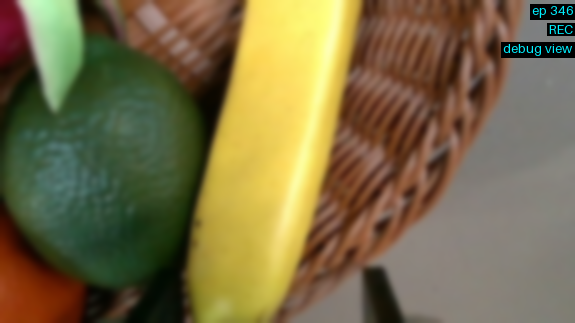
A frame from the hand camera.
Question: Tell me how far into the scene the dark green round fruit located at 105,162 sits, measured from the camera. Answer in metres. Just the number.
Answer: 0.127

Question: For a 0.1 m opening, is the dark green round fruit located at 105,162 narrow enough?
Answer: Yes

